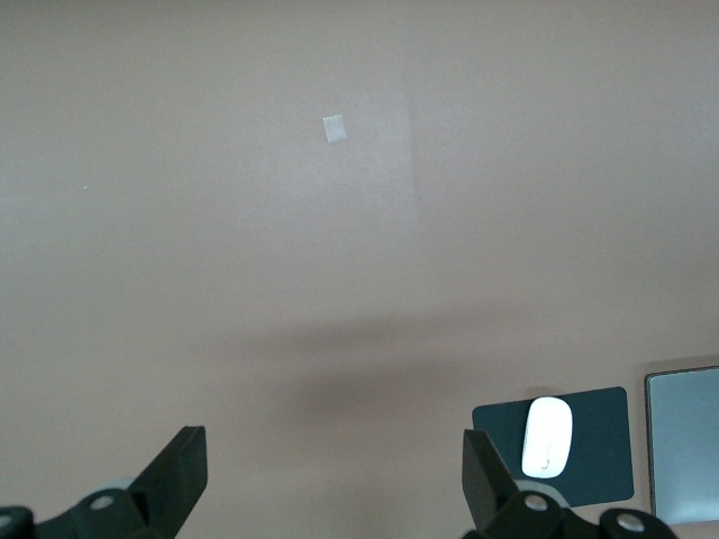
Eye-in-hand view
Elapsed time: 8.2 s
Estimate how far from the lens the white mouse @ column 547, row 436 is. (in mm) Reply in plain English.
The camera sees the white mouse @ column 547, row 436 at a depth of 560 millimeters.
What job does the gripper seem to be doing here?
It isn't clear, as the gripper is just open over the surface and isn't visibly holding anything.
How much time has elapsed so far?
8.2 seconds have elapsed.
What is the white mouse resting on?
A dark mouse pad
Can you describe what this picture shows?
Two black gripper fingers reach over a plain, light-coloured surface with a white computer mouse on a dark pad, a flat grey device at the right edge and a small pale square farther up.
